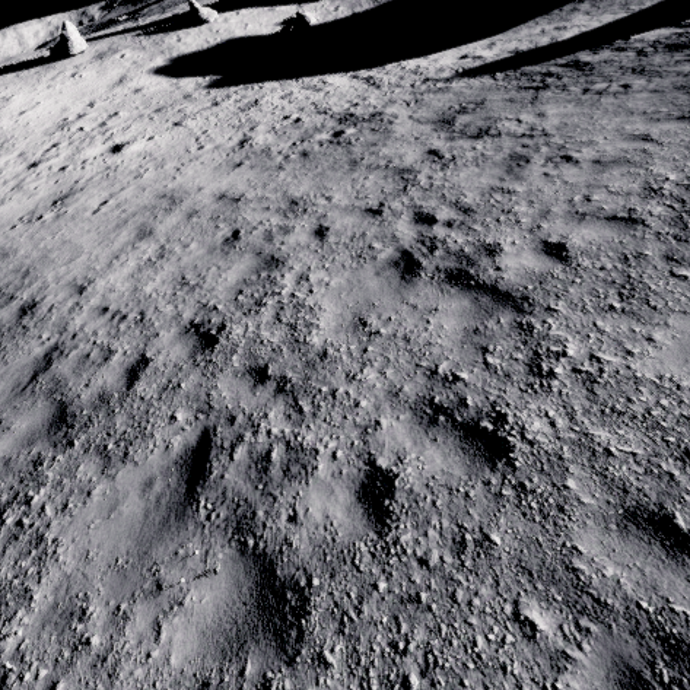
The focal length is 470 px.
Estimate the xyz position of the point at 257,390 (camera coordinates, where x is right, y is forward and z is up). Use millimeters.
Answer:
(-1028, 5430, -537)

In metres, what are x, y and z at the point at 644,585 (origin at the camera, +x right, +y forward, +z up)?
(1.86, 2.92, -1.50)

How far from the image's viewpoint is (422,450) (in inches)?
164

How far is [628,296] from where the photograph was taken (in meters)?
5.09

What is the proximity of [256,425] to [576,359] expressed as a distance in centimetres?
330

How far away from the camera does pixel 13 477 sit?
5.30 metres

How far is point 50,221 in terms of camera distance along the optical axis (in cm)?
1274

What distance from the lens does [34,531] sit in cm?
460

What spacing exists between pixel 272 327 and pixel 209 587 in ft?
11.5

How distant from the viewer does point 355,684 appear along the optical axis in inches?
114

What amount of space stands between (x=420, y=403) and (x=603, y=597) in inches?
84.5

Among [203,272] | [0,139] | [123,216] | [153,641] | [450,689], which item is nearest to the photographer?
[450,689]

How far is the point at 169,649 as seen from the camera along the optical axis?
3.37 m

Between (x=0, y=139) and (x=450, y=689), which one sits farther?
(x=0, y=139)

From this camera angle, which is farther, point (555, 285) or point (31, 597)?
point (555, 285)

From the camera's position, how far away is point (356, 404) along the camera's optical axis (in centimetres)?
485

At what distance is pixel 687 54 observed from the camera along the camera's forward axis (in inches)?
483

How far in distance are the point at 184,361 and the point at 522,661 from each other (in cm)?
508

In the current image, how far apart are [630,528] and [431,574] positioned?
139 cm

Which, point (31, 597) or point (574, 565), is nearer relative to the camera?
point (574, 565)

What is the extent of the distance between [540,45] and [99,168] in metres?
17.6

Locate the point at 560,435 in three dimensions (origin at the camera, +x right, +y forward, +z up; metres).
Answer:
(1.79, 3.91, -0.76)

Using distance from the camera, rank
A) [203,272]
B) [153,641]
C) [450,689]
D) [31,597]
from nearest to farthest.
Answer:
[450,689]
[153,641]
[31,597]
[203,272]
